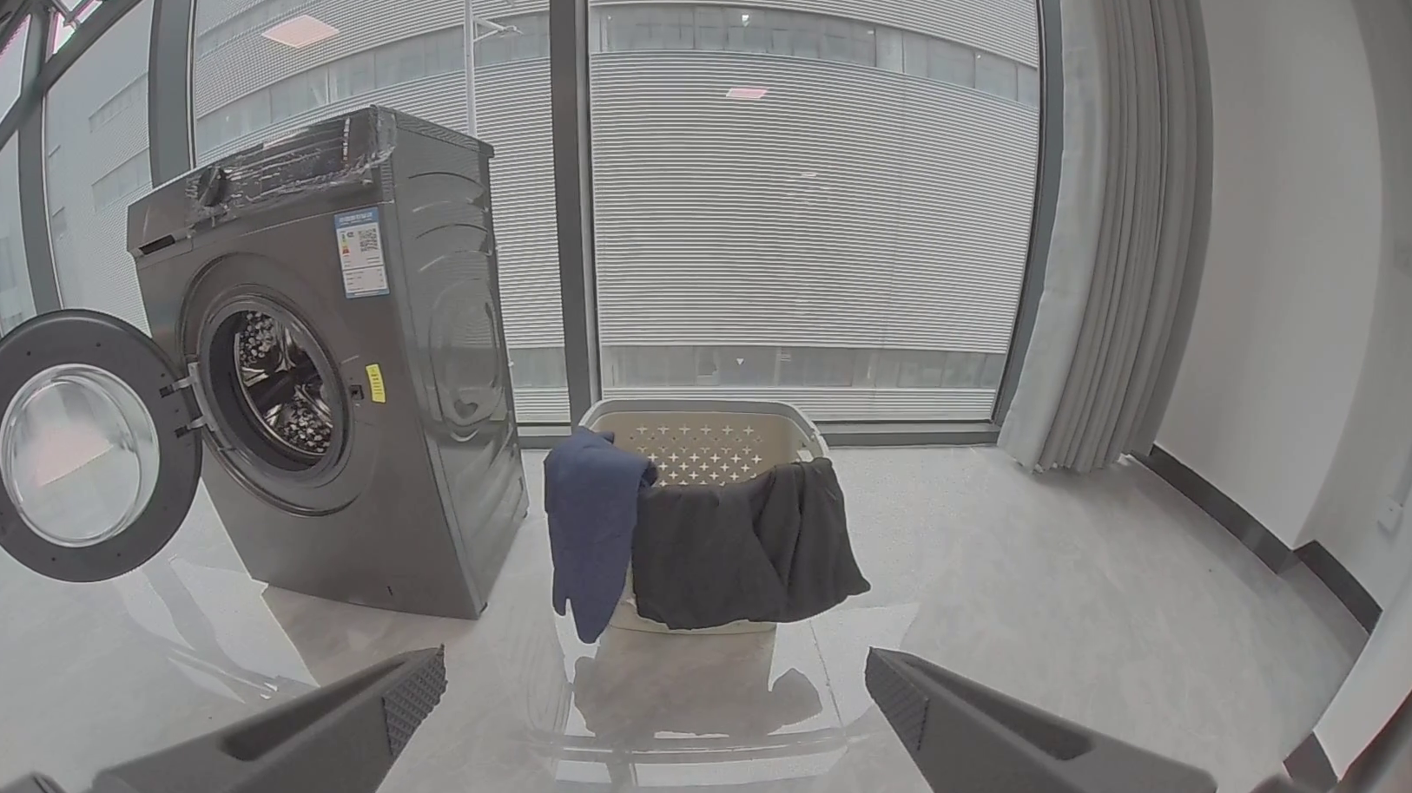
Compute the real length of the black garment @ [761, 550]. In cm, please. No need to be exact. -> 31 cm.
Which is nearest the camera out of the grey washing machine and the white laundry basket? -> The grey washing machine.
